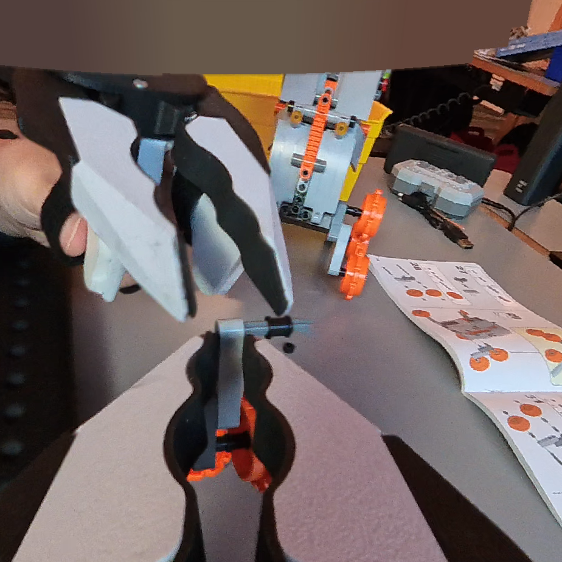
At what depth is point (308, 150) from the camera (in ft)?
1.22

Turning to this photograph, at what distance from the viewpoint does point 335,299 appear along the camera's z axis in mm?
403

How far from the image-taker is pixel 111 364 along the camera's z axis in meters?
0.28

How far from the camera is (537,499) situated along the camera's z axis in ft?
0.87

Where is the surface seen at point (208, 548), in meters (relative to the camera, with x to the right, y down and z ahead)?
(-0.031, 0.115, 0.191)

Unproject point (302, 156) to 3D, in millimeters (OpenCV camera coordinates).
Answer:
(13, -83, 373)

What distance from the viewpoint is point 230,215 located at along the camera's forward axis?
192 mm

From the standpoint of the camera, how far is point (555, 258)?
594 millimetres

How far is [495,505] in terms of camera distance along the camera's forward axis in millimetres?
253

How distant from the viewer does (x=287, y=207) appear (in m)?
0.39

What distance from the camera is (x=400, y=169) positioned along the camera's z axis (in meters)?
0.64

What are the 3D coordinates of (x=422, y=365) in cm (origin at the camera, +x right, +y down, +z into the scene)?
(9.9, 6.2, 35.0)
